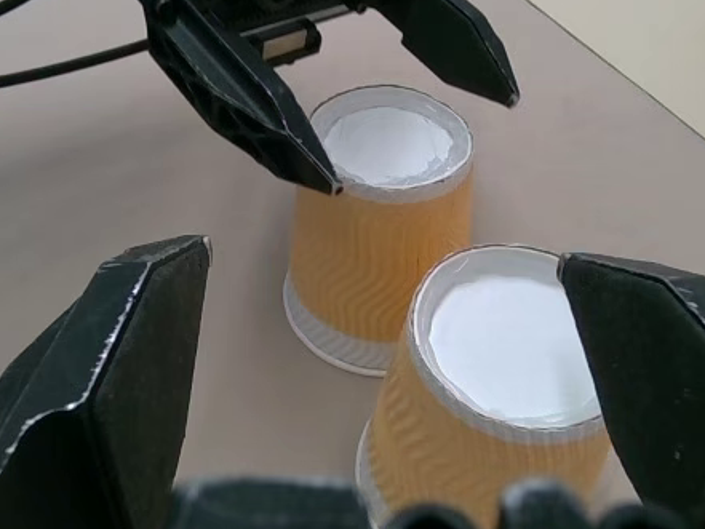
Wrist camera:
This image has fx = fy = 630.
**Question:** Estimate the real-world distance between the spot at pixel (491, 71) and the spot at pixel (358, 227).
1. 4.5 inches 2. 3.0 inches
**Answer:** 2.

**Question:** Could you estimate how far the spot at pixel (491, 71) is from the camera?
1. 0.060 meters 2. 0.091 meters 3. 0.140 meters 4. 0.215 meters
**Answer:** 4.

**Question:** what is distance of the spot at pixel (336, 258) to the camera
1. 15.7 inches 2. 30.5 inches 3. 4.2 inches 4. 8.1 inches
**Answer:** 4.

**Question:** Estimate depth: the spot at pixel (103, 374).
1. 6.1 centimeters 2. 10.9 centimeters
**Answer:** 1.

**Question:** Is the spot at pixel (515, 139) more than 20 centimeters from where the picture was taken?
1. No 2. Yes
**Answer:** 2.

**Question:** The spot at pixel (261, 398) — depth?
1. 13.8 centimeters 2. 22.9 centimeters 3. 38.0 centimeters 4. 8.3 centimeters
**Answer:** 2.

